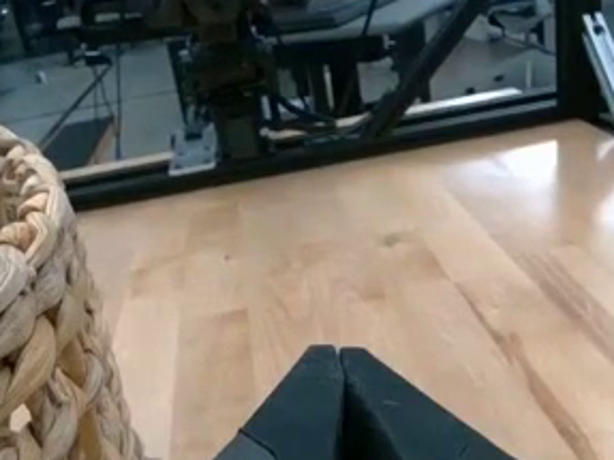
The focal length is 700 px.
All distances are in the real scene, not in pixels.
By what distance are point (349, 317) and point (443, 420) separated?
38.0 cm

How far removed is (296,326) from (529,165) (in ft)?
1.066

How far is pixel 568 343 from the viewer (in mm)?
392

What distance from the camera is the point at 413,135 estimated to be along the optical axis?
2.508 ft

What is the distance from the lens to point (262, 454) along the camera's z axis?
69mm

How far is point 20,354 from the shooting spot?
0.345 feet

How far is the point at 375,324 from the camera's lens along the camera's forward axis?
0.443 m

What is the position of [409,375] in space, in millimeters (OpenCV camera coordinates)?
(57, 81, 386)

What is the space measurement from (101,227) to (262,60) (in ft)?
0.771

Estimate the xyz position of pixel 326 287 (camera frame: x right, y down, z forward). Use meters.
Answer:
(0.013, 0.042, 0.500)

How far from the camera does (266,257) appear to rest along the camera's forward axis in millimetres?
564

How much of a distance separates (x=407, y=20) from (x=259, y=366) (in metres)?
0.972

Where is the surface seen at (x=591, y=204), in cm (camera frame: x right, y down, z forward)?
(22.4, -2.0, 56.0)

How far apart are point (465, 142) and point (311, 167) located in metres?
0.167

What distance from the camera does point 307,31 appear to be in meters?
1.236

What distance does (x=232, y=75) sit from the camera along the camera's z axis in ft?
2.320

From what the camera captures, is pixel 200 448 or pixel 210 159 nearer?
pixel 200 448

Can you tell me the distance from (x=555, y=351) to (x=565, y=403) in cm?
4.6

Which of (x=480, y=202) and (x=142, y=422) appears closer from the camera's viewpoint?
(x=142, y=422)

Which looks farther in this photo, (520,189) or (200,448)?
(520,189)

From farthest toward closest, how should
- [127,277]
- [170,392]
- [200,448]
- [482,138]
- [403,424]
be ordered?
[482,138], [127,277], [170,392], [200,448], [403,424]

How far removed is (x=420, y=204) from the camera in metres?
0.616

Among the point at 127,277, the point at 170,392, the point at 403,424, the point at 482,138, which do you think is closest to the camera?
the point at 403,424
